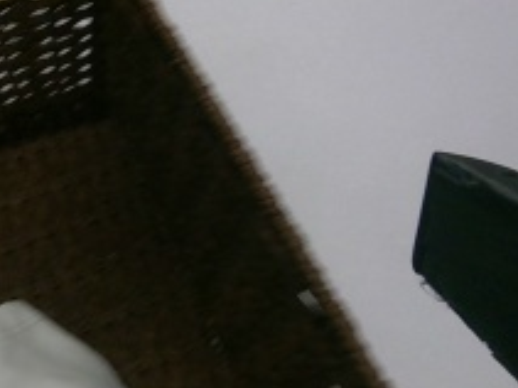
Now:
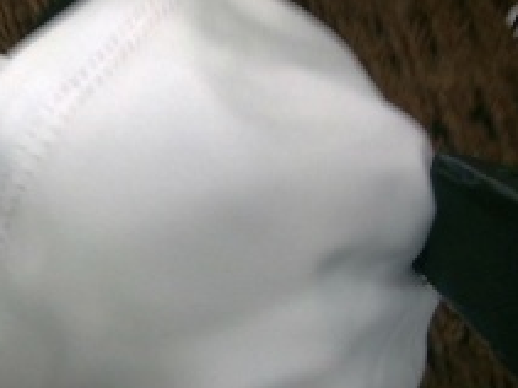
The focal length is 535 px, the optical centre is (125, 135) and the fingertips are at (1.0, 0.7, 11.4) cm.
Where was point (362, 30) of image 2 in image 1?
[126, 354]
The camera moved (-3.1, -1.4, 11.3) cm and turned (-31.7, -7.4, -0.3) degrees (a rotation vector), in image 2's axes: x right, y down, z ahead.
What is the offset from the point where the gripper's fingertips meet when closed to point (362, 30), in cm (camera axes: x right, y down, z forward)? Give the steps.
Match in image 1: (126, 354)
Lens distortion: small
Corrected for the turn = (126, 354) rotated by (31.7, 7.4, 0.3) degrees = (195, 46)
Disparity in x = 195 - 362 = -167 px
Pixels from centre = 195 - 125 = 70 px
Depth = (focal length * move right - pixels from centre * move ahead) / disparity = (535 * (-3.1) - 70 * 11.3) / (-167) = (-1658.5 - 791) / (-167) = -2449.5 / (-167) = 14.7 cm
Right of the camera = (x - centre x) * depth / focal length = (362 - 125) * 14.7 / 535 = 6.5 cm
Down from the camera = (y - centre y) * depth / focal length = (30 - 135) * 14.7 / 535 = -2.9 cm
From the fingertips = (right, down, depth) - fingertips = (6.5, -2.9, 14.7) - (1.0, 0.7, 11.4) = (5.5, -3.6, 3.3) cm
Between the fingers? no
